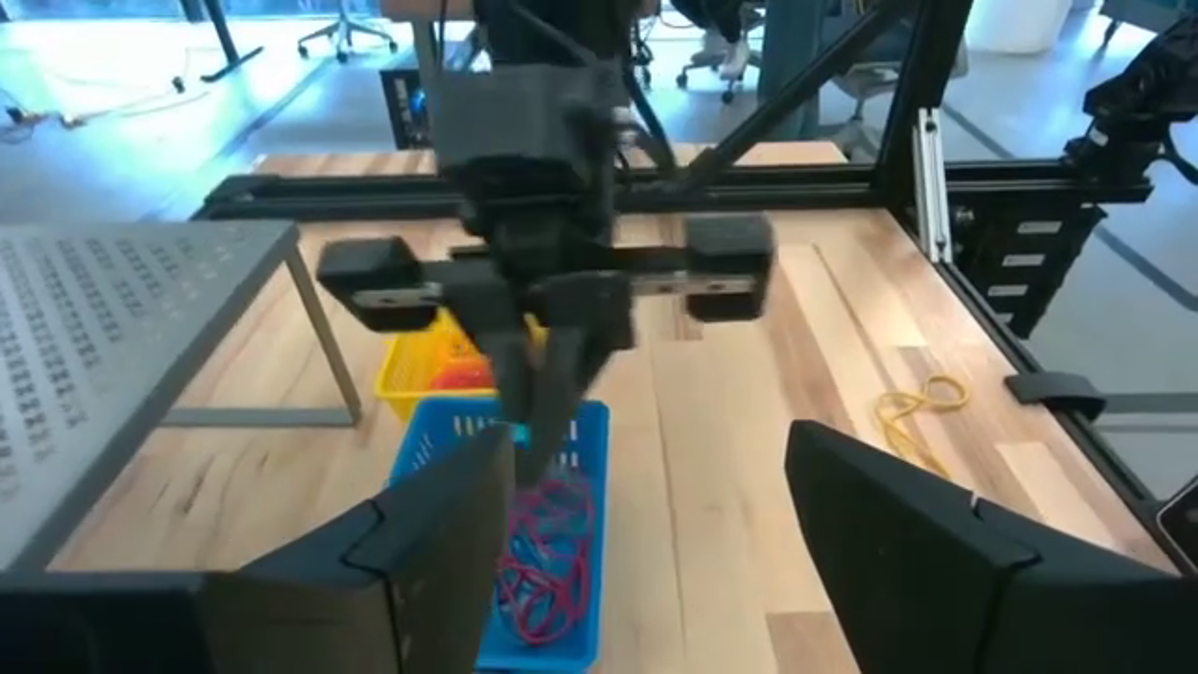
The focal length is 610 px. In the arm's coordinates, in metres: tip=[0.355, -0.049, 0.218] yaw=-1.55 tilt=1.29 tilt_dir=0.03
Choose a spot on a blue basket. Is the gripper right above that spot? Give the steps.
Blue basket: at (446, 420)
Spot straight below the gripper: below the picture
Error right in the picture ≈ -0.109 m
Error up in the picture ≈ 0.187 m
Picture right, in the arm's axes = (cos(yaw), sin(yaw)) = (cos(-1.55), sin(-1.55)) = (0.021, -1.000)
Picture up, in the arm's axes = (-sin(yaw), cos(yaw)) = (1.000, 0.021)
Move = error right · picture right + error up · picture up = -0.109 · (0.021, -1.000) + 0.187 · (1.000, 0.021) = (0.185, 0.113) m
Goal = tip + move = (0.355, -0.049) + (0.185, 0.113) = (0.540, 0.064) m
Distance to move = √(0.185² + 0.113²) = 0.217 m
Lined up (within 0.02 m)? 0.217 ≥ 0.02, so no
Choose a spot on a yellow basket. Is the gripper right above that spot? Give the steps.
Yellow basket: at (431, 349)
Spot straight below the gripper: below the picture
Error right in the picture ≈ -0.144 m
Error up in the picture ≈ 0.285 m
Picture right, in the arm's axes = (cos(yaw), sin(yaw)) = (cos(-1.55), sin(-1.55)) = (0.021, -1.000)
Picture up, in the arm's axes = (-sin(yaw), cos(yaw)) = (1.000, 0.021)
Move = error right · picture right + error up · picture up = -0.144 · (0.021, -1.000) + 0.285 · (1.000, 0.021) = (0.282, 0.150) m
Goal = tip + move = (0.355, -0.049) + (0.282, 0.150) = (0.637, 0.101) m
Distance to move = √(0.282² + 0.150²) = 0.319 m
Lined up (within 0.02 m)? 0.319 ≥ 0.02, so no
